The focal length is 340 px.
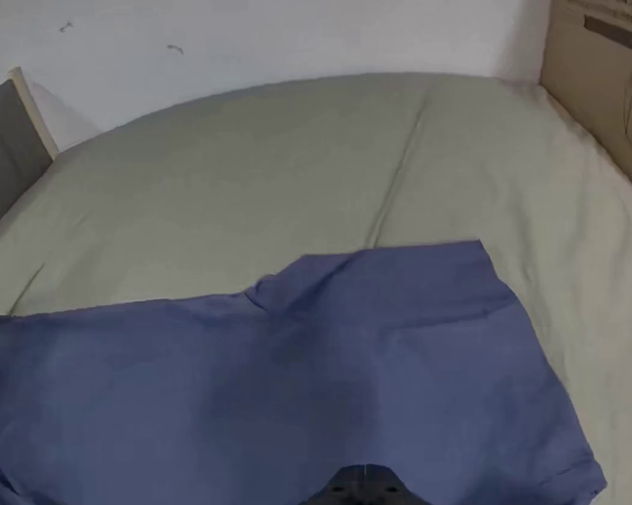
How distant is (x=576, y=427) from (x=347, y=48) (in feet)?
2.931

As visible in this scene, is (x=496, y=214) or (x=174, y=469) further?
(x=496, y=214)

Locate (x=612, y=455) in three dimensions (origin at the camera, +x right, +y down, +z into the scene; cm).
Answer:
(20.1, 12.8, 14.2)

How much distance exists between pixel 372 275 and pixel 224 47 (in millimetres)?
829

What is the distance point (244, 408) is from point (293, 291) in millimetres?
107

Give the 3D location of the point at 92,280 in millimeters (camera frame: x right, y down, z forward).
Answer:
(-281, 21, 378)

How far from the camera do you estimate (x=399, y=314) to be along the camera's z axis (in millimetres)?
259

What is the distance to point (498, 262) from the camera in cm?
28.4

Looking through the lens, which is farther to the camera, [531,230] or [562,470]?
[531,230]

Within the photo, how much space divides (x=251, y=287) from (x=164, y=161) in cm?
41.1

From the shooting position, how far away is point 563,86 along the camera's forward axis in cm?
59.5

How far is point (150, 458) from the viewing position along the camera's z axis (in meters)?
0.212

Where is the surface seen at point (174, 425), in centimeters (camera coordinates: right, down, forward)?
(-11.5, 12.7, 23.0)

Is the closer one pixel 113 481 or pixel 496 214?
pixel 113 481

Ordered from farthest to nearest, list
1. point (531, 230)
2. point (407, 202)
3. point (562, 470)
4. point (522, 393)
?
point (407, 202) > point (531, 230) > point (522, 393) > point (562, 470)

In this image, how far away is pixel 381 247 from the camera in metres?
0.321

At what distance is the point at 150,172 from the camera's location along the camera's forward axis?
1.872 ft

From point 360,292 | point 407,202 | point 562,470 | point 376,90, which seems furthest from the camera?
point 376,90

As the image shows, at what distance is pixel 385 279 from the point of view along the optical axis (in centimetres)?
28.6

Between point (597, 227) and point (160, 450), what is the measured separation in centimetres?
48.4

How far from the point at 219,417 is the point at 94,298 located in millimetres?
236

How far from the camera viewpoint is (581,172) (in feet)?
1.274

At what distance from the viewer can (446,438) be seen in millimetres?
184
